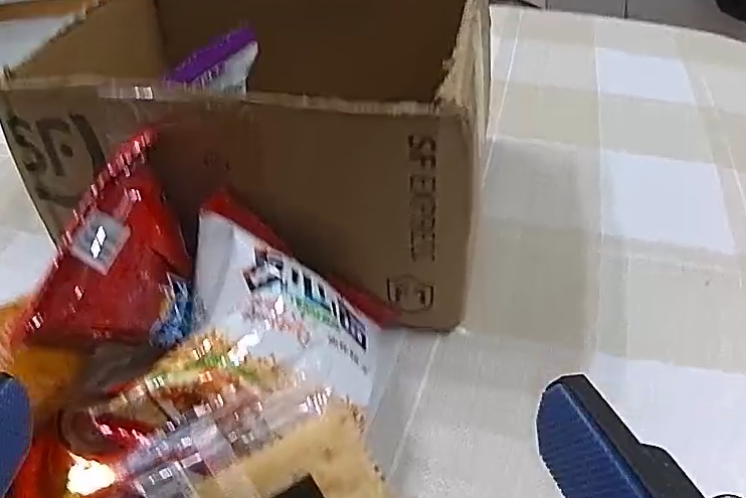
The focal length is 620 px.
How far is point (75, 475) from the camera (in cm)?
17.5
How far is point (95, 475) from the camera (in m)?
0.173
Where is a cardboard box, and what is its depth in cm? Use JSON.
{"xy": [353, 142], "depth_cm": 20.3}
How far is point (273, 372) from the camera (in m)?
0.177
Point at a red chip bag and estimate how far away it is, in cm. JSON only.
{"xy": [118, 278], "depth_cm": 21.3}
